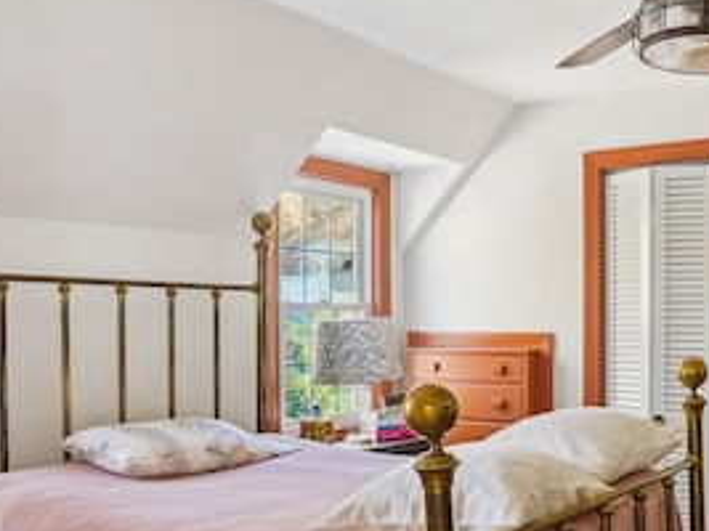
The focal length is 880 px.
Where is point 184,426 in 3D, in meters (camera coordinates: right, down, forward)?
(-0.60, 0.60, 3.38)

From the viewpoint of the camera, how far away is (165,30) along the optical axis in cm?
324

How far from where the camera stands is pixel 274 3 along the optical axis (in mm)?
3403

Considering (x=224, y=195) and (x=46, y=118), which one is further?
(x=224, y=195)

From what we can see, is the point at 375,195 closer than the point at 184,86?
No

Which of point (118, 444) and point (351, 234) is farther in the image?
point (351, 234)

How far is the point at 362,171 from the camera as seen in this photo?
4826mm

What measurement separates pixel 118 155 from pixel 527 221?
6.65 feet

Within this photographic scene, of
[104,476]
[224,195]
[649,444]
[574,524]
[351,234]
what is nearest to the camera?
[574,524]

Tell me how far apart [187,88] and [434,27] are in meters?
0.95

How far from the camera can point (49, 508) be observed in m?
2.60

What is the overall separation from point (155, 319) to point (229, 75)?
41.0 inches

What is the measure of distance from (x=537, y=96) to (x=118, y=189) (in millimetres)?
2065

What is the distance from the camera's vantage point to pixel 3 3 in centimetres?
288

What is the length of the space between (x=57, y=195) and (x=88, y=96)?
420mm

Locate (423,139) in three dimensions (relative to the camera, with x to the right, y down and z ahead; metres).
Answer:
(0.36, -0.61, 4.35)

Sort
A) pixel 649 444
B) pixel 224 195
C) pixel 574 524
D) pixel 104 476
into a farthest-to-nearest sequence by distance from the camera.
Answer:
pixel 224 195
pixel 104 476
pixel 649 444
pixel 574 524

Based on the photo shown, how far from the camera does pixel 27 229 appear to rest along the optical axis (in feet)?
11.4

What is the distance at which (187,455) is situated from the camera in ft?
10.2

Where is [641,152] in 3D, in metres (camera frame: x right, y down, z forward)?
(1.39, -0.55, 4.11)

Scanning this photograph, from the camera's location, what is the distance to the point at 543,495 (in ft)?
6.15

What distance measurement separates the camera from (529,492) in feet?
6.05

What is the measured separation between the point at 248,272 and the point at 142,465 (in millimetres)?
1362
